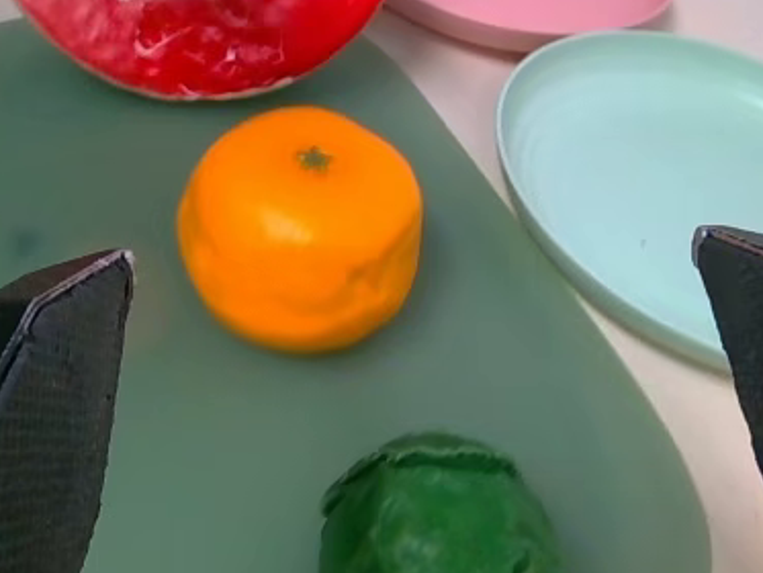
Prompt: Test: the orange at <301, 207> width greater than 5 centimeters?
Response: yes

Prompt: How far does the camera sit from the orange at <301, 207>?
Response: 21.5 centimeters

